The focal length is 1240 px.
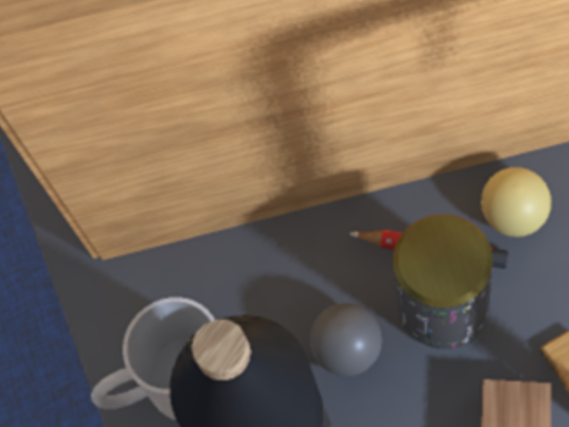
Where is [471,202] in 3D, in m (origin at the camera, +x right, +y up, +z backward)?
(0.159, 0.009, -1.053)

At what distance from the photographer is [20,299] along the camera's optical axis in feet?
6.712

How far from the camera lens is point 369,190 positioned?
3.498 ft

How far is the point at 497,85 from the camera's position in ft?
3.095

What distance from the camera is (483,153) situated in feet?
3.444

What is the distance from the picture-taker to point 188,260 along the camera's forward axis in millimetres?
1064

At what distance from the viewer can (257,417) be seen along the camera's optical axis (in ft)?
2.425

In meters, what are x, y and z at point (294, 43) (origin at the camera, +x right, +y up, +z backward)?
(0.006, 0.114, -0.826)

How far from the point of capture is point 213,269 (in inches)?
41.65

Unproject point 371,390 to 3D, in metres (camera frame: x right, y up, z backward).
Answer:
(0.070, -0.140, -1.001)

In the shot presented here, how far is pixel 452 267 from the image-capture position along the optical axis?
91.6 cm

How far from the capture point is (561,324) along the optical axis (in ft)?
3.290
